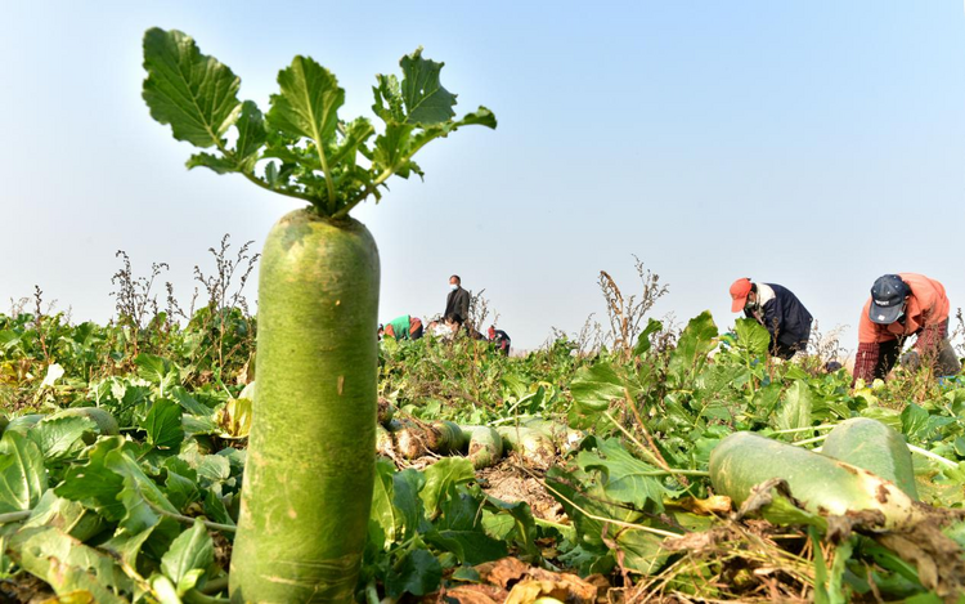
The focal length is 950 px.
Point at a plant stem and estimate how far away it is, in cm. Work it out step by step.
Location: (600, 518)
Edge pixels: (516, 466), (677, 537)
Apparent size = sqrt((677 - 516)^2 + (537 - 466)^2) = 176 px
True size ≈ 18.5 cm
Distance from the camera = focal length * true size / apparent size = 950 * 18.5 / 176 = 99.9 cm
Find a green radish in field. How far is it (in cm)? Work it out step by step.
Location: (807, 481)
Edge pixels: (712, 455), (920, 511)
Apparent size = sqrt((920 - 712)^2 + (511 - 455)^2) = 215 px
True size ≈ 21.1 cm
Distance from the camera = focal length * true size / apparent size = 950 * 21.1 / 215 = 93.2 cm
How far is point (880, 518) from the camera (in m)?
0.83
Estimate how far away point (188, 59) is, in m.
0.82
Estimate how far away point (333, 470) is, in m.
0.87
